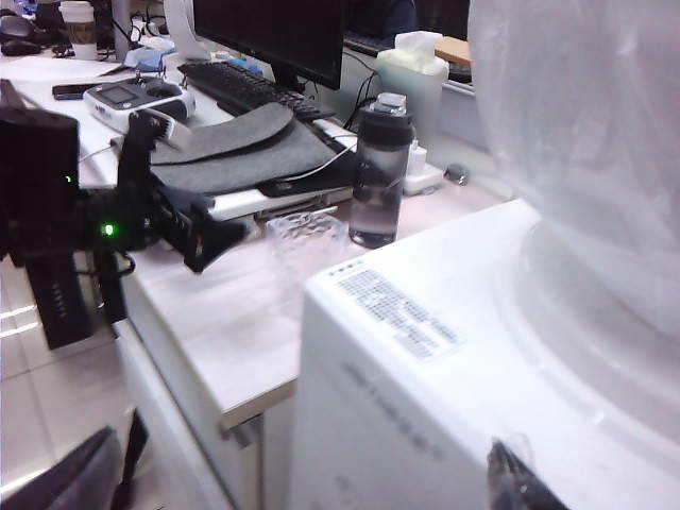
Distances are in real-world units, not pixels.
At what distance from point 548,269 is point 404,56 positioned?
84.8 cm

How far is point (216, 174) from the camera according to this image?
679 millimetres

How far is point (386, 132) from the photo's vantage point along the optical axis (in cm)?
59.6

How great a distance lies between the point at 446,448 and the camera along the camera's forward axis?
0.19 m

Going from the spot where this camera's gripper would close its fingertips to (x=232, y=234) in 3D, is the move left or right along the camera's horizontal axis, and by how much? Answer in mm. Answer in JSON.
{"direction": "left", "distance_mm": 98}

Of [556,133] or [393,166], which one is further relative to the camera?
[393,166]

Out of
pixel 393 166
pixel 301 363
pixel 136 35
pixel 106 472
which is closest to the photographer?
pixel 106 472

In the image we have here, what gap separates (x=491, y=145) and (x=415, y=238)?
97mm

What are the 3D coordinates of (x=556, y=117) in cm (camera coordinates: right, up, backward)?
(7.0, 4.5, -16.2)

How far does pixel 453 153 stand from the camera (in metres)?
0.91

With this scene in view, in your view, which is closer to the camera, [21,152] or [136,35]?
[21,152]

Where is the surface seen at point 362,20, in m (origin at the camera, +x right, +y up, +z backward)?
(0.060, 0.835, -1.741)

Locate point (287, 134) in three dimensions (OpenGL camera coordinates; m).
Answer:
(-0.095, 0.194, -0.786)

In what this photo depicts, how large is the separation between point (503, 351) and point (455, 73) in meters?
0.89

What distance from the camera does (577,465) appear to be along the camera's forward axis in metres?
0.17

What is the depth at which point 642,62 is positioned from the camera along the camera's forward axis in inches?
4.84

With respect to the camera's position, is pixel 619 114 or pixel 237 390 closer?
pixel 619 114

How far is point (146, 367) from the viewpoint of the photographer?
2.327 feet

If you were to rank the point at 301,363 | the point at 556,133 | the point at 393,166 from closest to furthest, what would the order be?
the point at 556,133 < the point at 301,363 < the point at 393,166

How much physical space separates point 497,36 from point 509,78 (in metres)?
0.02

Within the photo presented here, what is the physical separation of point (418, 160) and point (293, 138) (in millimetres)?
219

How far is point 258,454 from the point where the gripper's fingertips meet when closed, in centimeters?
43.3

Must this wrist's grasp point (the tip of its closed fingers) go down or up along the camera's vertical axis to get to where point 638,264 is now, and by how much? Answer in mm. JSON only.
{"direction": "up", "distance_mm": 34}

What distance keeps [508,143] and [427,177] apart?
669mm

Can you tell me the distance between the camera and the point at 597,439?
0.18m

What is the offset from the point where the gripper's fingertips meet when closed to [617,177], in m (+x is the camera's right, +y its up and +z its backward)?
(0.089, 0.060, -0.048)

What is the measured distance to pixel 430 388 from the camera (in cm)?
19.8
